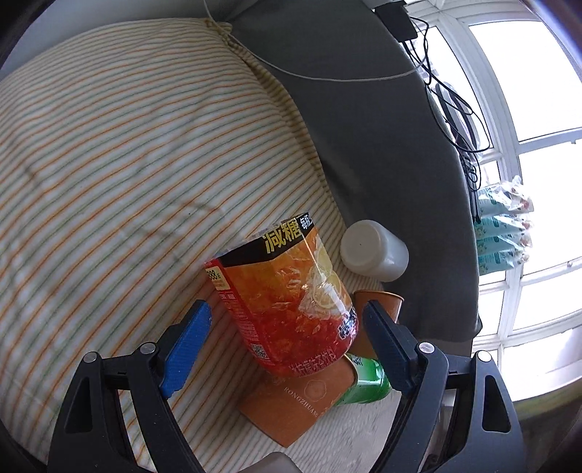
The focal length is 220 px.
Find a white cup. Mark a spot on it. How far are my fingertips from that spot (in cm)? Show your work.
Where the fingertips would meet: pixel (286, 300), depth ≈ 13.1 cm
White cup: pixel (370, 250), depth ≈ 25.7 cm
Ahead = object depth - fingertip depth = 25.7 - 13.1 = 12.6 cm
Right of the fingertips ≈ 10.1 cm
Down from the fingertips ≈ -2.4 cm
Distance = sqrt(ahead^2 + right^2 + down^2) = sqrt(12.6^2 + 10.1^2 + (-2.4)^2) = 16.3 cm
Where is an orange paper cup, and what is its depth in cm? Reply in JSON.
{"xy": [391, 301], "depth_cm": 25.0}
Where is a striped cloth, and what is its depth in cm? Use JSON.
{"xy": [150, 145], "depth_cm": 13.9}
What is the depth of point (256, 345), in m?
0.129
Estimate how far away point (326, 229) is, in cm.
28.5
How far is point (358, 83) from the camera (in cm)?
23.3
